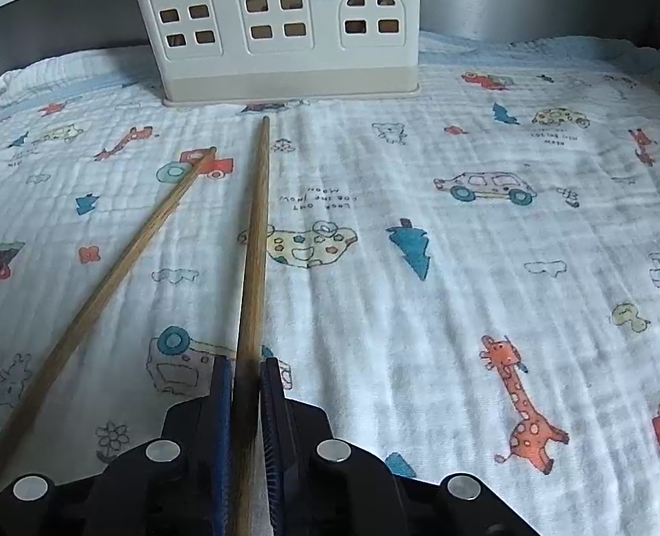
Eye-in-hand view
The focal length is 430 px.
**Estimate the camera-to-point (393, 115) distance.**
264 mm

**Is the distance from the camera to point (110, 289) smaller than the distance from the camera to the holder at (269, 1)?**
Yes

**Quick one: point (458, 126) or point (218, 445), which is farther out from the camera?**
Point (458, 126)

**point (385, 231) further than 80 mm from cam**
Yes

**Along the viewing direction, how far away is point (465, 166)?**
225 mm

